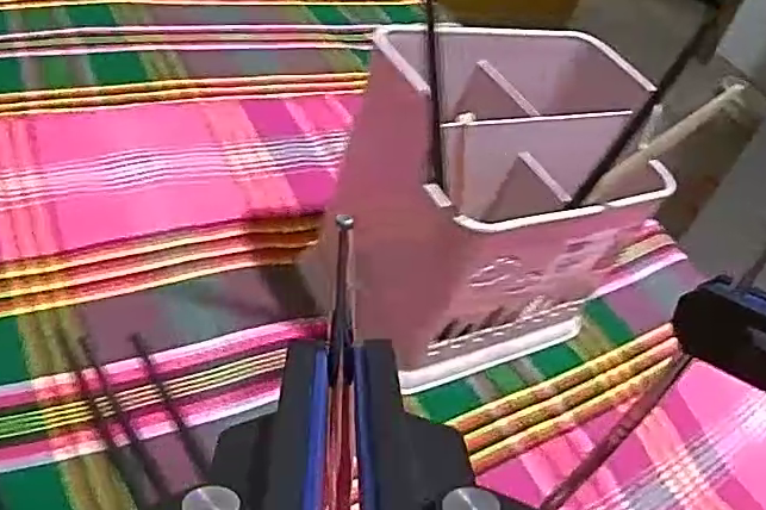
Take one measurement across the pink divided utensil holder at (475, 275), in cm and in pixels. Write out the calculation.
Actual size ≈ 19.1 cm
Edges: (436, 385), (550, 31)
Size in the image = √((550 − 436)² + (385 − 31)²) = 372 px
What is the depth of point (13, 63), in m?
0.44
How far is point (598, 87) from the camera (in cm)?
38.3
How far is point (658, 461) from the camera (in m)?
0.35
